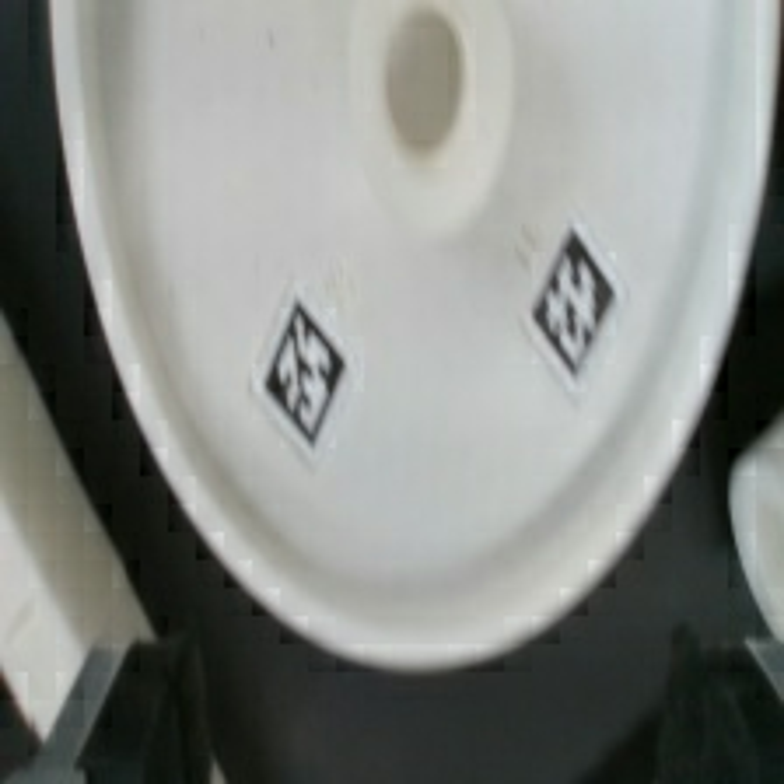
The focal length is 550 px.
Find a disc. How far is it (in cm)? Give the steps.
Location: (418, 313)
Edges: (110, 334), (726, 334)
Size in the image = 726 - 110 = 616 px
Real size ≈ 18.7 cm
Depth = focal length * real size / size in the image = 550 * 18.7 / 616 = 16.7 cm
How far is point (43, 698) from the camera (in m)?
0.163
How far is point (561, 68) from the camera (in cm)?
16.8
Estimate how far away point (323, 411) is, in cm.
18.2
